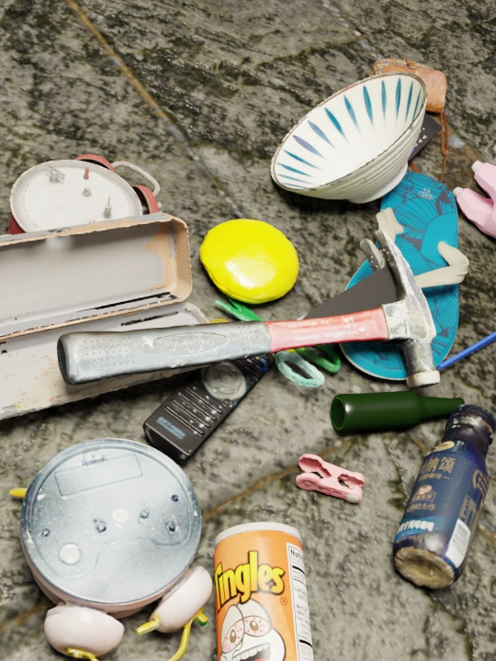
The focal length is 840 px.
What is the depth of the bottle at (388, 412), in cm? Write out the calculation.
Edge pixels: (330, 409), (463, 403)
Real size parallel to the image plane ≈ 11.5 cm
Apparent size = √((463 - 330)² + (409 - 403)²) = 133 px
Depth = focal length × real size / apparent size = 840 × 11.5 / 133 = 72.6 cm
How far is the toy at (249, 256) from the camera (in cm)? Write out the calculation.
Edge pixels: (201, 261), (298, 261)
Real size parallel to the image plane ≈ 9.0 cm
Apparent size = 298 - 201 = 97 px
Depth = focal length × real size / apparent size = 840 × 9.0 / 97 = 77.9 cm
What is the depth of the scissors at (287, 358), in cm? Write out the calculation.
Edge pixels: (215, 305), (341, 365)
Real size parallel to the image plane ≈ 12.1 cm
Apparent size = √((341 - 215)² + (365 - 305)²) = 140 px
Depth = focal length × real size / apparent size = 840 × 12.1 / 140 = 72.6 cm
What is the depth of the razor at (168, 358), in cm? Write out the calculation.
Edge pixels: (76, 363), (242, 349)
Real size parallel to the image plane ≈ 13.6 cm
Apparent size = √((242 - 76)² + (363 - 349)²) = 167 px
Depth = focal length × real size / apparent size = 840 × 13.6 / 167 = 68.4 cm
